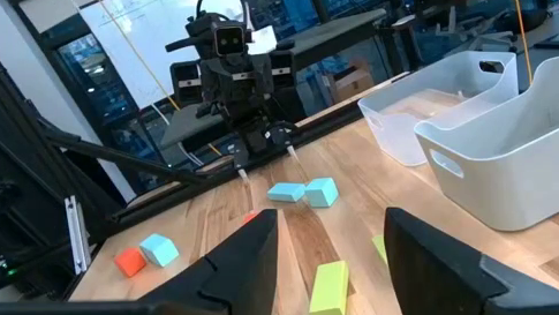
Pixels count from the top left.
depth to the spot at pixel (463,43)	142 inches.
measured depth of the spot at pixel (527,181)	12 inches.
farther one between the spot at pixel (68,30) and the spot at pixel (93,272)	The spot at pixel (68,30).
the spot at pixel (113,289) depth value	22 inches.
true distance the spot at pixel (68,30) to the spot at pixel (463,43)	141 inches.
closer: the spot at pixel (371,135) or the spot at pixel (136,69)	The spot at pixel (371,135).
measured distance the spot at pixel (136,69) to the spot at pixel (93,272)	114 inches.
